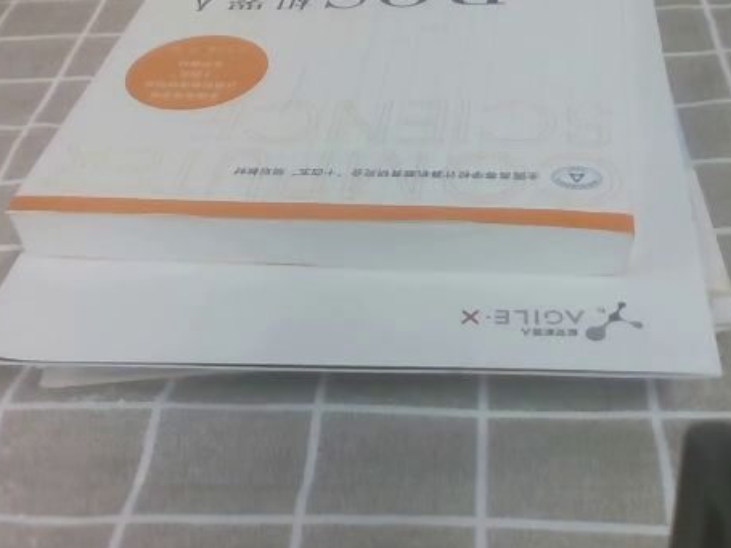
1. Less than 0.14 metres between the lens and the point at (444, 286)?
no
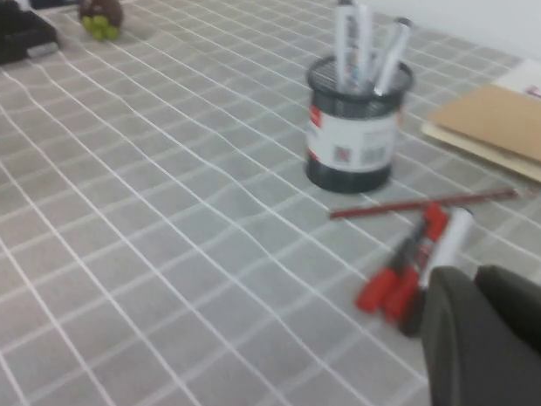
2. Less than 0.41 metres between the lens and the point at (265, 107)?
no
